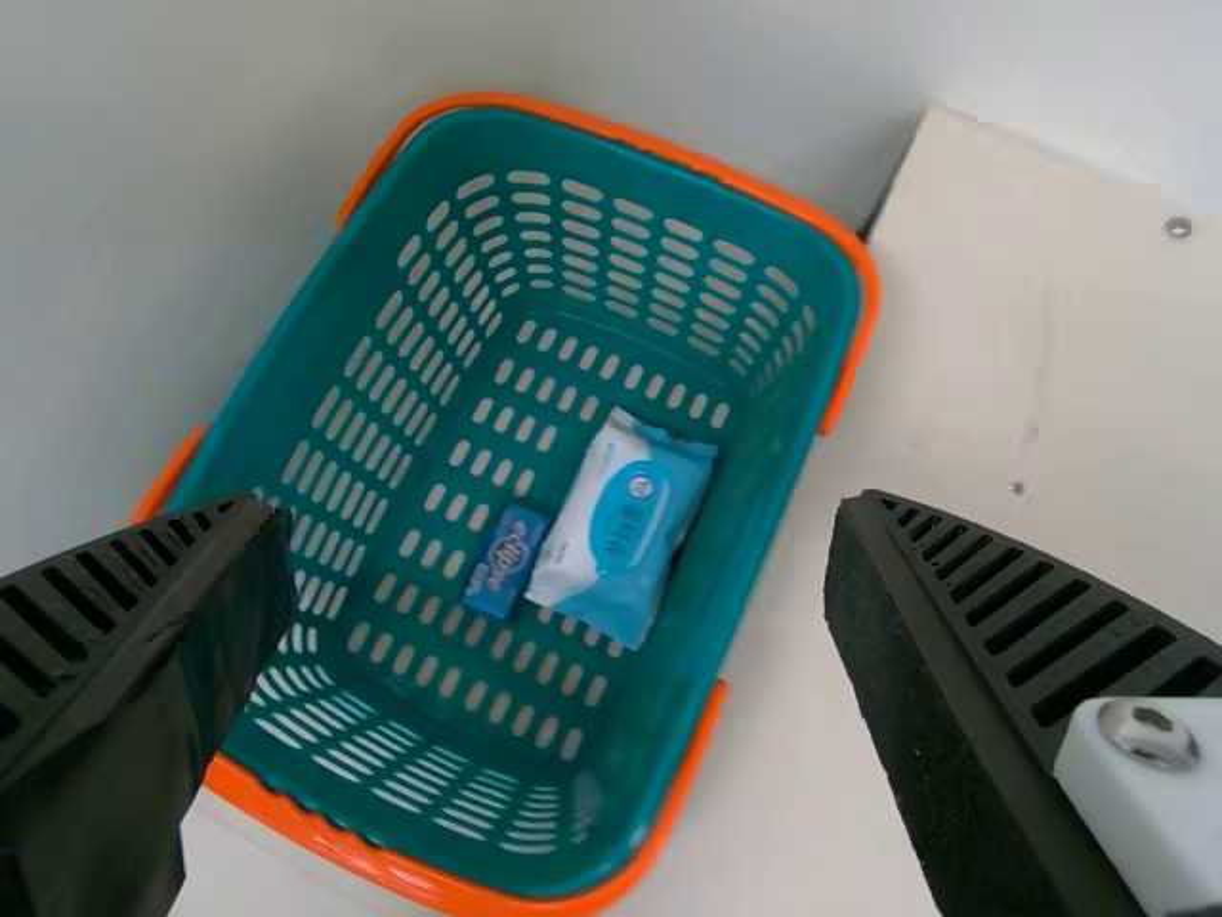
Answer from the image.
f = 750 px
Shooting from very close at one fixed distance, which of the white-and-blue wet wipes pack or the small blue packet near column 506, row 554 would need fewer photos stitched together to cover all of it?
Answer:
the small blue packet
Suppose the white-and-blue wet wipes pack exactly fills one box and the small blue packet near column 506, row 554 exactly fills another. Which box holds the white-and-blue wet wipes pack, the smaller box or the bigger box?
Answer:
the bigger box
